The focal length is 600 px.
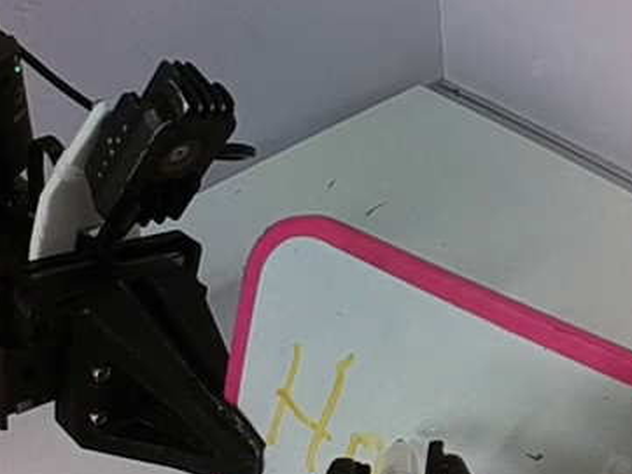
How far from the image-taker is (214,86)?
186 mm

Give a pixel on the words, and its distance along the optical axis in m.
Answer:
(310, 406), 0.166 m

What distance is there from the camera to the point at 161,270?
0.730ft

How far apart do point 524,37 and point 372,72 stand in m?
0.189

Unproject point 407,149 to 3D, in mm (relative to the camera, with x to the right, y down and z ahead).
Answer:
(95, -92, 624)

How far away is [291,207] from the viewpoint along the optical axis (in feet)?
1.924

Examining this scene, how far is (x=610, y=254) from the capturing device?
463 millimetres

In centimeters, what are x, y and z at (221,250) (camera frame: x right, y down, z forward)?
(-8.8, 1.3, 55.7)

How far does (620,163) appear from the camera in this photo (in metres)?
0.568

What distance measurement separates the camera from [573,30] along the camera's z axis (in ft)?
1.770

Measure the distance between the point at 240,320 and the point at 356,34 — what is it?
0.551 metres

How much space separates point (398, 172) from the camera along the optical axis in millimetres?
597

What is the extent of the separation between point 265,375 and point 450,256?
34.6cm

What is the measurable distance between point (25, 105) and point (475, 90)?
596 mm

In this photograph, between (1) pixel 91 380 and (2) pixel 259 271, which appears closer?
(2) pixel 259 271

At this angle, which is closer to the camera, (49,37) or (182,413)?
(182,413)

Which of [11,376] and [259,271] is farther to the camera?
[11,376]

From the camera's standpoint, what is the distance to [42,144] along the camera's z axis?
9.05 inches
